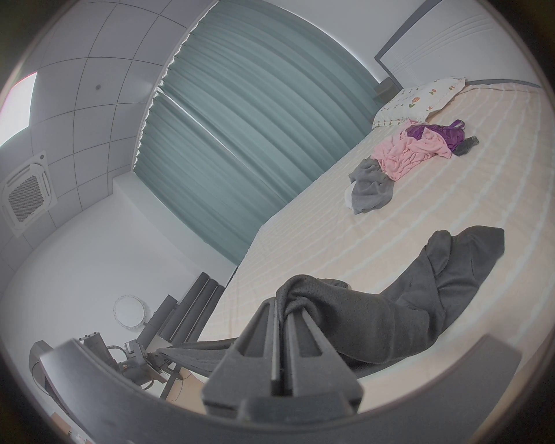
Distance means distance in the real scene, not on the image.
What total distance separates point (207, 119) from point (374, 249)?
206.9cm

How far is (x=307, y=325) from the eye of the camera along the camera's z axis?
6.2cm

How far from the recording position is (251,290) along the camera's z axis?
0.694 m

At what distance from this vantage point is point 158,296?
178.6 cm

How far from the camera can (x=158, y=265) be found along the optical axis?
202.7cm

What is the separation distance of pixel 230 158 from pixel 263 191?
590 millimetres

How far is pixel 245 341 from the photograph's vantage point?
51 millimetres

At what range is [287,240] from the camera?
0.816 m

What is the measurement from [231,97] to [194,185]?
1.323 meters

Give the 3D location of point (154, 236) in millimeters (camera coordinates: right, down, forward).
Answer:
(-2100, 243, 2108)

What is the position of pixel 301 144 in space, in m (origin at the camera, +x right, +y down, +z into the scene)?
(0.263, -0.837, 1.490)

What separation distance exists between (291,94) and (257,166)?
88.0 cm

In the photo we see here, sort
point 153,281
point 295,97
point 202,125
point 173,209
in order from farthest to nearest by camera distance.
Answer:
point 173,209, point 153,281, point 202,125, point 295,97

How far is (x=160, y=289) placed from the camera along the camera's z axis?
1862 millimetres

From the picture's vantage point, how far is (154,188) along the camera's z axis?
2.222 metres

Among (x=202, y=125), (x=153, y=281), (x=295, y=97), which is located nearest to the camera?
(x=295, y=97)

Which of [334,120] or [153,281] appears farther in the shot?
[153,281]

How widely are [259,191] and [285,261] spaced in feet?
4.545

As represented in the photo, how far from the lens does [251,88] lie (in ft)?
4.097

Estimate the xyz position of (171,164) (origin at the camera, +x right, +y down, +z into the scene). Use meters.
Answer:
(-1.615, -0.883, 1.916)

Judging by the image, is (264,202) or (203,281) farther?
(203,281)

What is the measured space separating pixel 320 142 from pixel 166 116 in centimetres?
211.2

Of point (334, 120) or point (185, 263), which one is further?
point (185, 263)
